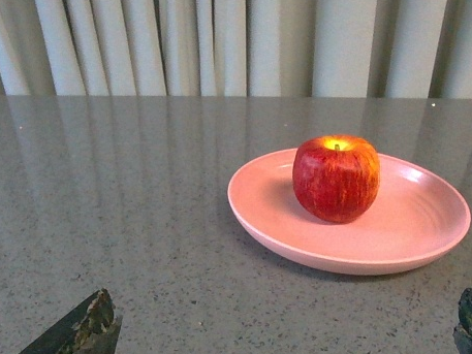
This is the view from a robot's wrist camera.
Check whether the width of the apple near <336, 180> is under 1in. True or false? false
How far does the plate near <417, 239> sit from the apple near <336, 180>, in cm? 8cm
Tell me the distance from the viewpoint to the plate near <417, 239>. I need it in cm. 33cm
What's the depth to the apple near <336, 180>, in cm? 31cm
